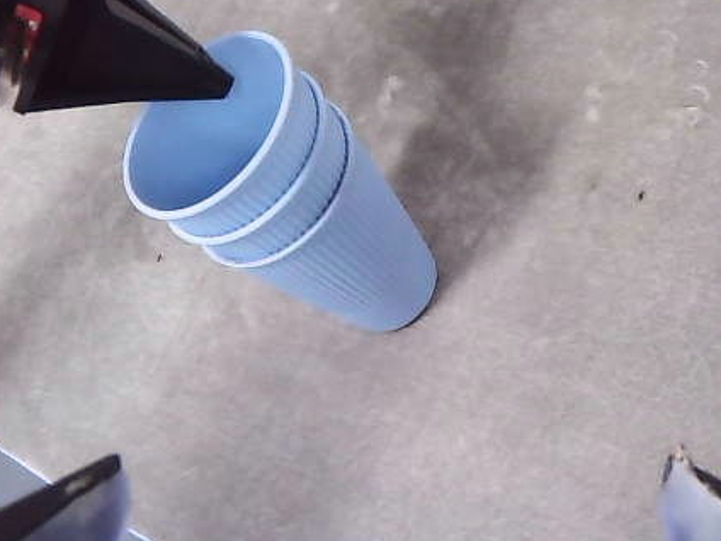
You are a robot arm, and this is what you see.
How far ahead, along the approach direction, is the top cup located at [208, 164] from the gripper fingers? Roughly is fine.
Around 21 cm to go.

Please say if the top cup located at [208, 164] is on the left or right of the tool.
Left, that's it.

